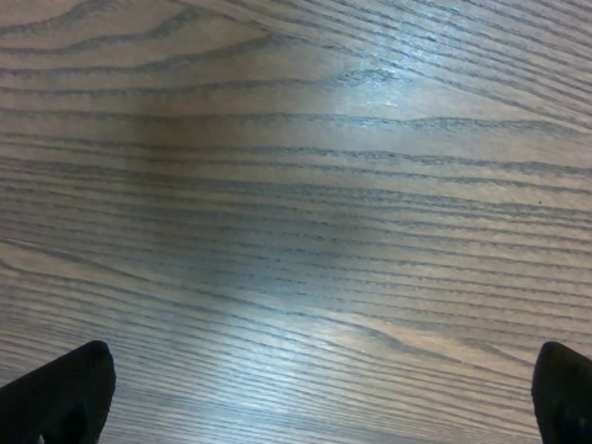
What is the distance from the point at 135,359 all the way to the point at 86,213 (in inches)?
3.25

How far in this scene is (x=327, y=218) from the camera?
0.636 feet

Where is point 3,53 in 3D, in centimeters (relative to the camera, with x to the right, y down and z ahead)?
(-12.0, -6.9, 16.9)

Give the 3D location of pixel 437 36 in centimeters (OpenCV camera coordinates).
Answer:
(6.1, -8.0, 16.8)

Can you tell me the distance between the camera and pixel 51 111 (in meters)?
0.176

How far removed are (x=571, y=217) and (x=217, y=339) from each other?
194 millimetres

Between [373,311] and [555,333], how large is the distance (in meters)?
0.108

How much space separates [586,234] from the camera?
199mm

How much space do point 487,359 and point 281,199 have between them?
5.91 inches

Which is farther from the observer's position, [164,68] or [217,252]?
[217,252]

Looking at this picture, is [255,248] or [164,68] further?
[255,248]

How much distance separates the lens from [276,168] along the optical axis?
0.610ft

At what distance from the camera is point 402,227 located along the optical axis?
0.643 feet

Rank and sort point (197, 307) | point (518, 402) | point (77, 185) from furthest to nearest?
point (518, 402), point (197, 307), point (77, 185)

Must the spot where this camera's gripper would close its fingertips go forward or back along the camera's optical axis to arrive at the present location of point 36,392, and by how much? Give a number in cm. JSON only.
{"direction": "back", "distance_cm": 2.2}

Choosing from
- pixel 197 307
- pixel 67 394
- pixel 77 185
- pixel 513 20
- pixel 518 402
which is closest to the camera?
pixel 67 394

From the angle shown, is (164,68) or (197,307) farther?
(197,307)

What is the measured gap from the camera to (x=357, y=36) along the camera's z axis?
16.8 cm

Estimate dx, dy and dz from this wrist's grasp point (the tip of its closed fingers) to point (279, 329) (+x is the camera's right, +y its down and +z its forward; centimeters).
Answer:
(-1.2, 2.3, 11.8)

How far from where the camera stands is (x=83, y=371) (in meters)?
0.086

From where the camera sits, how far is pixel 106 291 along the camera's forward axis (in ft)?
0.670

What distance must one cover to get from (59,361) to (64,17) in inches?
5.72

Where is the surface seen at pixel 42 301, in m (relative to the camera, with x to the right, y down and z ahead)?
(-0.127, 0.040, 0.205)

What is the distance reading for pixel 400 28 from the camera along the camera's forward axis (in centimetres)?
16.7

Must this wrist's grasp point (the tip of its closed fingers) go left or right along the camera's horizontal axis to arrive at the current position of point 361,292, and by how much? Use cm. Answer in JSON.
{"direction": "right", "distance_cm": 3.1}

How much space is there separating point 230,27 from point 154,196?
82mm

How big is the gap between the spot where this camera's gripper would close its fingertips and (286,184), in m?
0.107
